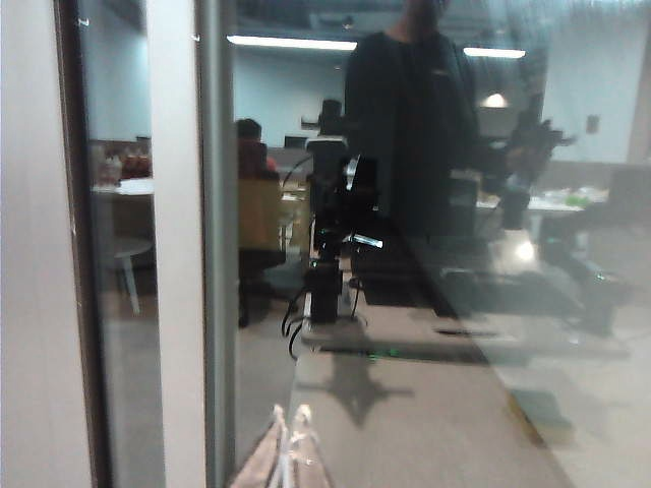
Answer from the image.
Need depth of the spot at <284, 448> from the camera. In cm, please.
8.4 centimetres

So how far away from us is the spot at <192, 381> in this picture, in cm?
38.4 centimetres

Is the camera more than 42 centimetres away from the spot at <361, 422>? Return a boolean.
True

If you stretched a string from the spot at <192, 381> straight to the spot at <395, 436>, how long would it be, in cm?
41.2 centimetres

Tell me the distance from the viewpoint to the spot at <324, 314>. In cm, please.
103.6 centimetres

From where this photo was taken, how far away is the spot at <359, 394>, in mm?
803 millimetres

